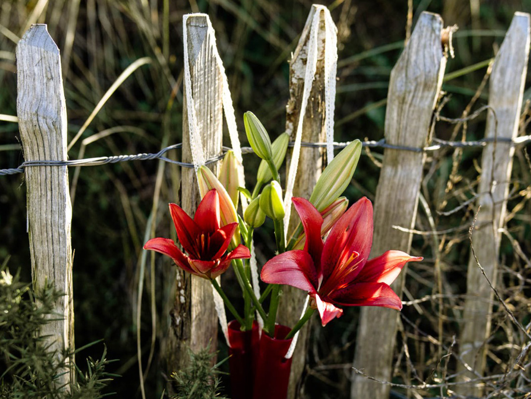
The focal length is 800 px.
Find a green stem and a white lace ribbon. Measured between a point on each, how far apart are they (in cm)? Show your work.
Green stem: pixel (276, 286), depth ≈ 84.9 cm
White lace ribbon: pixel (302, 111), depth ≈ 87.9 cm
Offset in the image plane ≈ 19.2 cm
Depth offset = 87.9 - 84.9 = 3.0 cm
Distance = √(offset in the image plane² + depth offset²) = √(19.2² + 3.0²) = 19.4 cm
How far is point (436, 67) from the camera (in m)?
0.964
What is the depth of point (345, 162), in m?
0.823
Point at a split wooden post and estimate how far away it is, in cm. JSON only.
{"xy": [45, 181], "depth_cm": 82.6}
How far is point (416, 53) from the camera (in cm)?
96.7
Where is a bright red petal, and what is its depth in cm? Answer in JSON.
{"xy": [348, 242], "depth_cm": 78.4}
